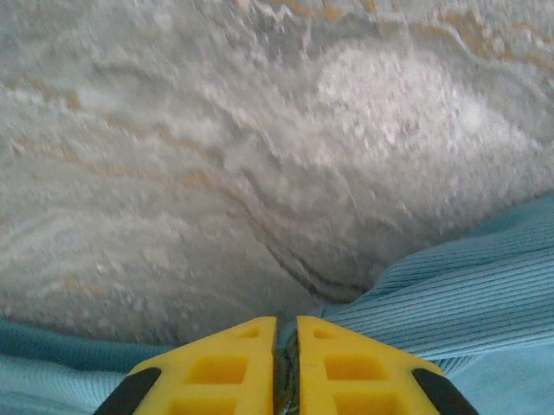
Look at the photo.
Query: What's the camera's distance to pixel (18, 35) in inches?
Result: 4.5 in.
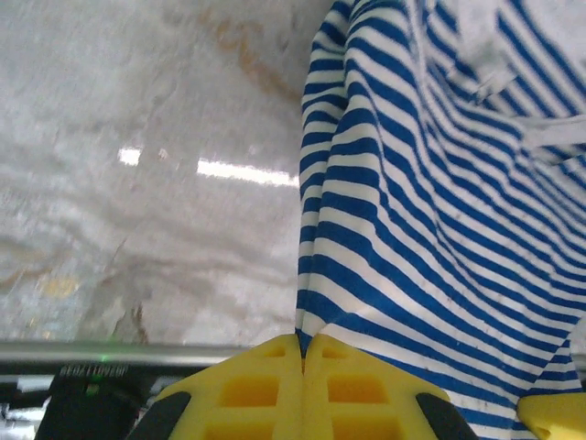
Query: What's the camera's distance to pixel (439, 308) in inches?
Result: 7.0 in.
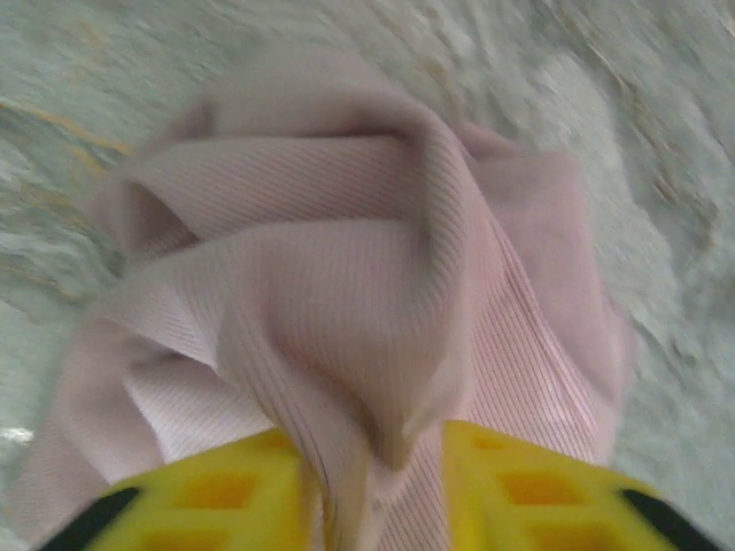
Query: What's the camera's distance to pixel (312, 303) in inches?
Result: 3.7 in.
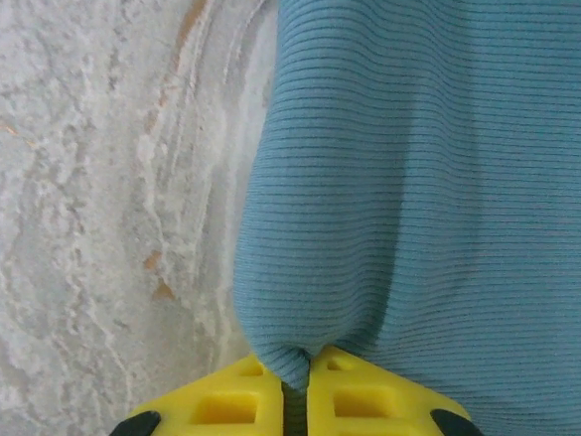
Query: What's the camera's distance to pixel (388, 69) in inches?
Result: 3.3 in.
